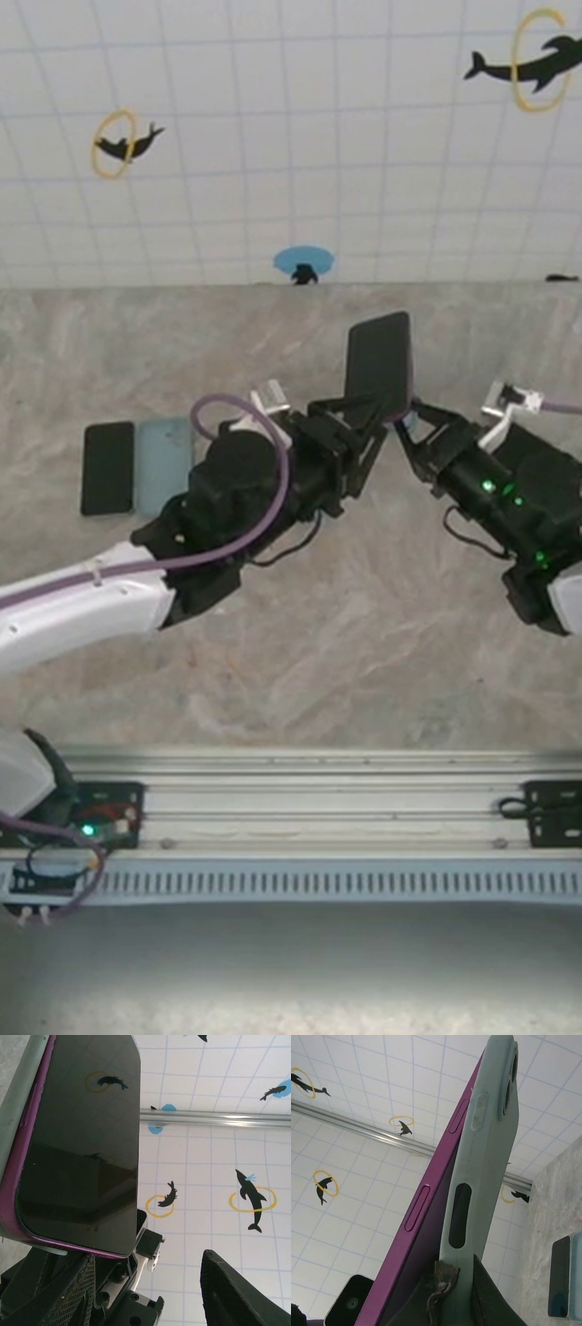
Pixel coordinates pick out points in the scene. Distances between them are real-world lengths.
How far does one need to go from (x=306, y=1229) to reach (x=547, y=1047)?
0.798 meters

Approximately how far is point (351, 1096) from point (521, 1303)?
0.768 meters

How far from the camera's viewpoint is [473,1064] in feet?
1.685

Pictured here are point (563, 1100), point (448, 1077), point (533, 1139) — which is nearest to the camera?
point (563, 1100)

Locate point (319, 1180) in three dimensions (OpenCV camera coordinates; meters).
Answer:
(-0.392, 0.001, 0.816)

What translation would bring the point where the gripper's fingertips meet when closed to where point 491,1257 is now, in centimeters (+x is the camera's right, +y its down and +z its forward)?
(17.3, 21.7, 66.7)

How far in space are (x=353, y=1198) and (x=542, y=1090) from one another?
64.1 cm

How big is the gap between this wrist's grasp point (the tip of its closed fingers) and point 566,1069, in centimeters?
49.7

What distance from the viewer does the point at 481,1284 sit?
67mm

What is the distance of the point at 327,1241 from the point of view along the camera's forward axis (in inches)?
29.34

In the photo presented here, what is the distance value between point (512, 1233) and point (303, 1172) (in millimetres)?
735

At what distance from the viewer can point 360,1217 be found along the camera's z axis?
781mm

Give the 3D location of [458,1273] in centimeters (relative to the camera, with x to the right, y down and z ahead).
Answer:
(0.7, 2.9, 7.3)

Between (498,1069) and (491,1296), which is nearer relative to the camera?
(491,1296)

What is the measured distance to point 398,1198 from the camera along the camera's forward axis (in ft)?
2.680

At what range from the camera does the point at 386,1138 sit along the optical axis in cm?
86.9

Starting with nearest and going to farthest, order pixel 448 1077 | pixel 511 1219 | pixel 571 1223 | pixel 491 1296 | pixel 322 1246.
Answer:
pixel 491 1296
pixel 571 1223
pixel 448 1077
pixel 322 1246
pixel 511 1219

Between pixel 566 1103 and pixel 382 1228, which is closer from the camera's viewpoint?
pixel 566 1103

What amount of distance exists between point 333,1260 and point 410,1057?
23.92 inches

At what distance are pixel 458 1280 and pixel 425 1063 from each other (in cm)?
57.0

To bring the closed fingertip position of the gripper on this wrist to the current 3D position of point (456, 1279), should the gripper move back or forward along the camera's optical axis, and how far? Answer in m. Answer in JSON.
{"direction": "back", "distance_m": 0.022}

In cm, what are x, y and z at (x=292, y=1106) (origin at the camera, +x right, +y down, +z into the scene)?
(-52.1, -26.7, 88.5)

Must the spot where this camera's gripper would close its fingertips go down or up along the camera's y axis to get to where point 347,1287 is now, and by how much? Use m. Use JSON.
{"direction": "down", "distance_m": 0.049}

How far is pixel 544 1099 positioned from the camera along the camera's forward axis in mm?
522

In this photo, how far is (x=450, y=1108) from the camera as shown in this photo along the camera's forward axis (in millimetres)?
662

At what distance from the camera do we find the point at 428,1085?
0.612 m

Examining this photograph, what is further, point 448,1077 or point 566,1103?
point 448,1077
